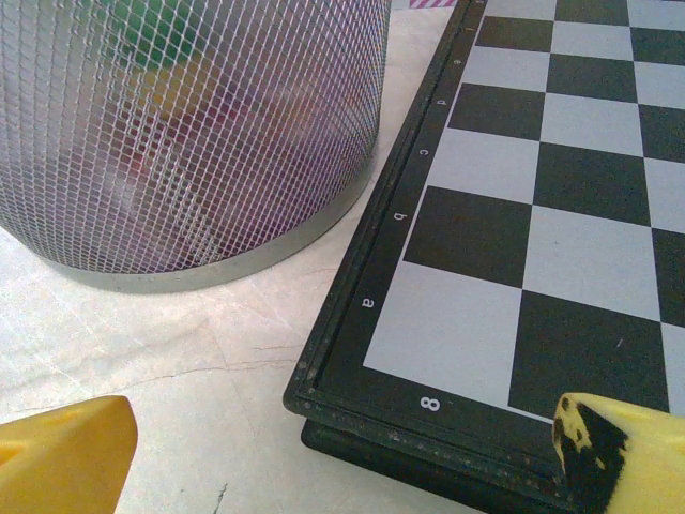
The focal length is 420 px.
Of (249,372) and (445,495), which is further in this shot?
(249,372)

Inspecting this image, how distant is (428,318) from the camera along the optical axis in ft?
0.427

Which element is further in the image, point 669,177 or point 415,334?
point 669,177

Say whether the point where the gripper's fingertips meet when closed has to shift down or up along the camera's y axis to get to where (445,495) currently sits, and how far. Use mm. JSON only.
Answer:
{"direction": "down", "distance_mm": 41}

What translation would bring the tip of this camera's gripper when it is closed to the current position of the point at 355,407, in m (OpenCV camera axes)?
(0.004, 0.006, 0.023)

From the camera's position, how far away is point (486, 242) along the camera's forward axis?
146 mm

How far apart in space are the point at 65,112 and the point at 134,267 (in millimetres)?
71

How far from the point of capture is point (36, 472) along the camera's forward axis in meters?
0.065

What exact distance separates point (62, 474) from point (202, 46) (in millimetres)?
108

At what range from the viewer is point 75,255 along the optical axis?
6.72 inches

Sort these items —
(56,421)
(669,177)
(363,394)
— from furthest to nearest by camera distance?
(669,177) → (363,394) → (56,421)

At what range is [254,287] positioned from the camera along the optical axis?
19.1 centimetres

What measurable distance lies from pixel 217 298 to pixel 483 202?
0.120 m

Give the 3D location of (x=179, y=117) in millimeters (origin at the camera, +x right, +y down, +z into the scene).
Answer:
(-49, -44, 130)

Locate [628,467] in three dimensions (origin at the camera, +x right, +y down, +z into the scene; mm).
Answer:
(49, 35, 71)

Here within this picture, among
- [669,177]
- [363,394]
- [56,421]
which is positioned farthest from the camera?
[669,177]

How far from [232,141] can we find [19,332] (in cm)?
13.4

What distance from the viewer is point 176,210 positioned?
153 millimetres

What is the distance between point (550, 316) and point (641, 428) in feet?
0.192

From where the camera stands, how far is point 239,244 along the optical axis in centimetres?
17.9

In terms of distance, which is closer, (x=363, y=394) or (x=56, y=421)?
(x=56, y=421)

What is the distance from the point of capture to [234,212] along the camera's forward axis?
165mm

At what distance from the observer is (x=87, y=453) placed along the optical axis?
0.077 metres

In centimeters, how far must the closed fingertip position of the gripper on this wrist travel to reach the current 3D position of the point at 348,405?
2.4

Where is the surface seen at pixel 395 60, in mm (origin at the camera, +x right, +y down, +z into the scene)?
(43, -145, 307)

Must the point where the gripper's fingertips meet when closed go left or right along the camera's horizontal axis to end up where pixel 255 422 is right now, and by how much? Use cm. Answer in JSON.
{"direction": "left", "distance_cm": 3.2}

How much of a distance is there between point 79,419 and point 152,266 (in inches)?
4.10
